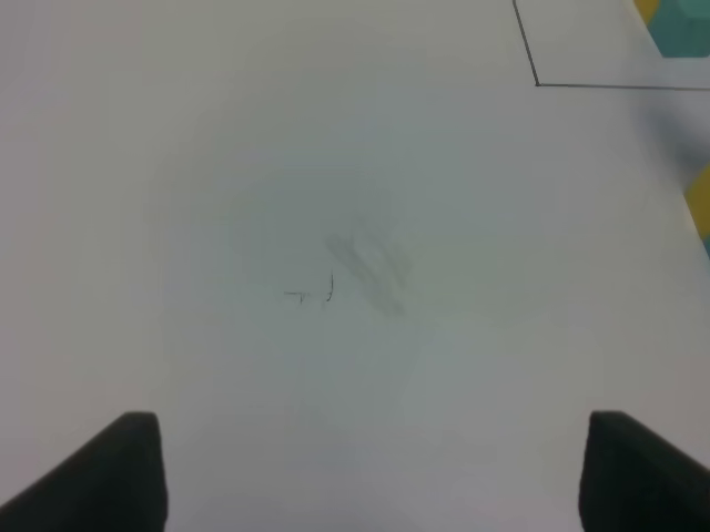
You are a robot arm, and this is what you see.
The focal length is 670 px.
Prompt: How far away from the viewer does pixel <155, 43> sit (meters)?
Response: Pixel <155, 43> sits about 0.483 meters away.

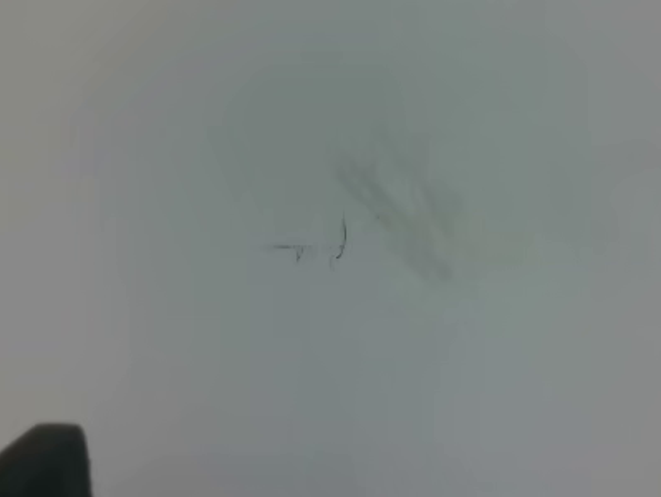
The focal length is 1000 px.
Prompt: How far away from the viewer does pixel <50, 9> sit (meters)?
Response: Pixel <50, 9> sits about 0.437 meters away.

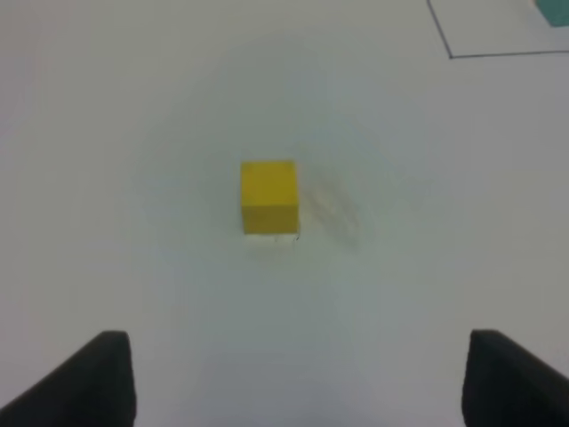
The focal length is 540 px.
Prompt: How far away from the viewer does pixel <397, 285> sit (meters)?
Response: Pixel <397, 285> sits about 0.362 meters away.

